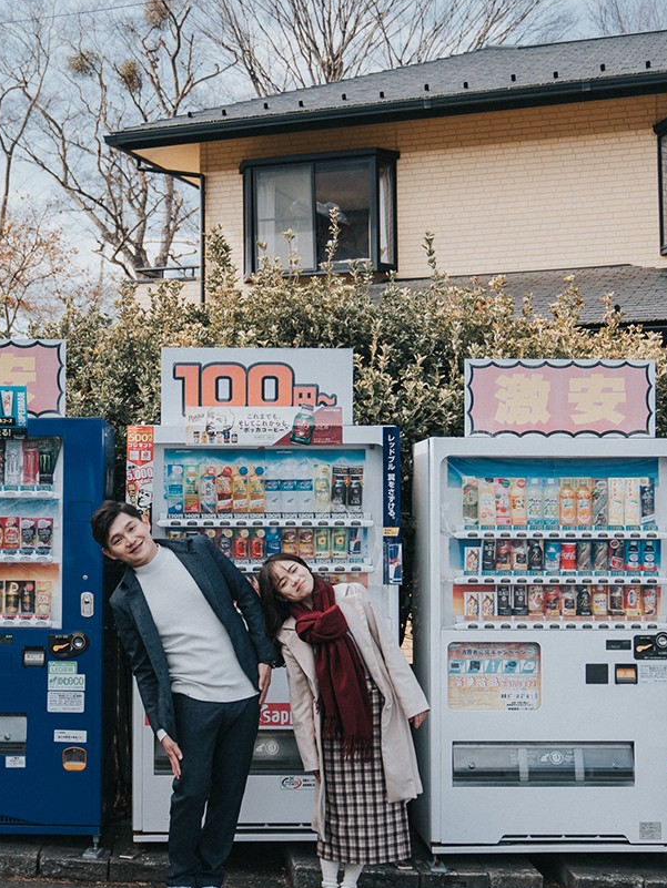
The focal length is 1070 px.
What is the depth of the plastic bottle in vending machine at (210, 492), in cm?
550.0
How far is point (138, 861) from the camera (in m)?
5.29
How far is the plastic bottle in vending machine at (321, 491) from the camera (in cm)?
557.4
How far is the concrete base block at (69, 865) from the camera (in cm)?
528.9
